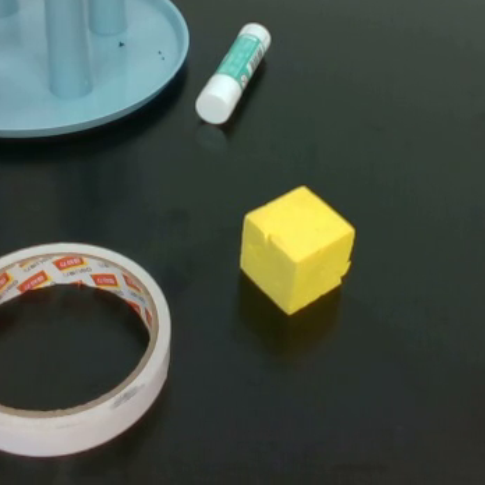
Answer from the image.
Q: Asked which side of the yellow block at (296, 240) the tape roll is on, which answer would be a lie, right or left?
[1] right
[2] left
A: 1
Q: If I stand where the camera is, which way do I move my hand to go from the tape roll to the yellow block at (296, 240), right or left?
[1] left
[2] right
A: 2
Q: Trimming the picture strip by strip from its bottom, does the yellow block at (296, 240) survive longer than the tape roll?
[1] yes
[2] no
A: 1
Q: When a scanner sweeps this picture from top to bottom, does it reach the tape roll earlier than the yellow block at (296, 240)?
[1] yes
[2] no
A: 2
